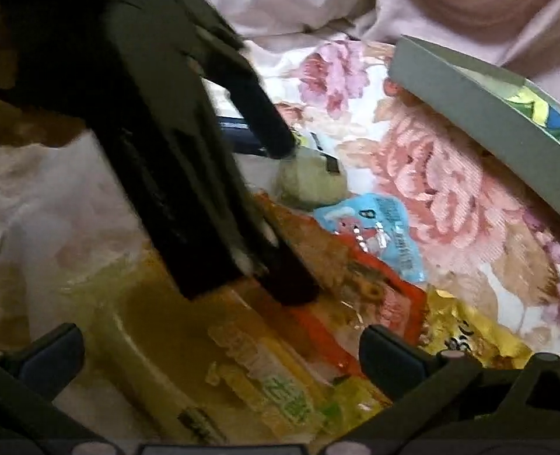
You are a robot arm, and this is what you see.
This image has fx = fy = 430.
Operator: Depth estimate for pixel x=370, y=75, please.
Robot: 392 mm.
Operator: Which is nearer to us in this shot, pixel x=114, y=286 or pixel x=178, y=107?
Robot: That would be pixel x=178, y=107.
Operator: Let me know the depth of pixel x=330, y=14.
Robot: Somewhere near 496 mm.
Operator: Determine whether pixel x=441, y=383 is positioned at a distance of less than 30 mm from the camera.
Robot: no
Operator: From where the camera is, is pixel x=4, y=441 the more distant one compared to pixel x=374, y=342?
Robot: no
